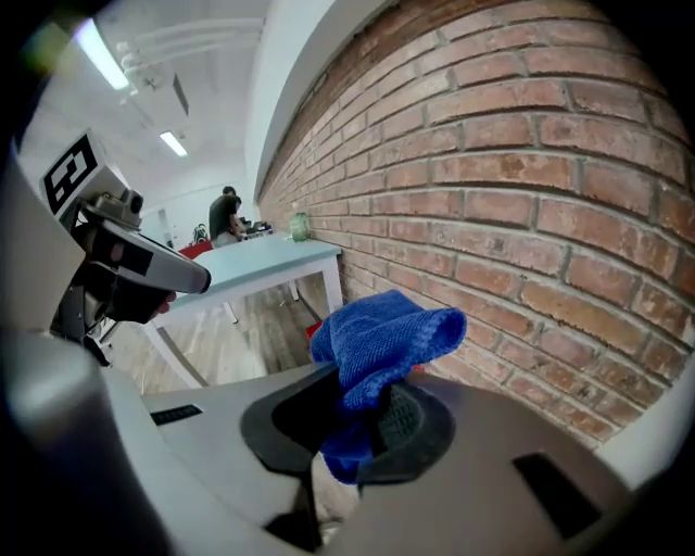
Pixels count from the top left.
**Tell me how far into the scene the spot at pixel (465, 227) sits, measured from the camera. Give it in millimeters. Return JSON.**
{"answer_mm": 247}

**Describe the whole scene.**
A gripper holds a blue cloth in a room with a brick wall on the right and white walls and ceiling lights further back. A light blue table with white legs stands against the brick wall, with a green object on it. Another device with a black and white square marker is on the left, and people can be seen in the background.

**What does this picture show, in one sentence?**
It shows a wide-angle view from a gripper pinching a blue cloth beside a brick wall, with a light blue table and people in the background.

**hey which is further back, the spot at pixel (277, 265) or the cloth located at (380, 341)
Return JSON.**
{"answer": "spot at pixel (277, 265)"}

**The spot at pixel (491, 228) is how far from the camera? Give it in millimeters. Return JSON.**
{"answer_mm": 209}

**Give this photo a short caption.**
Gripper holding a blue cloth

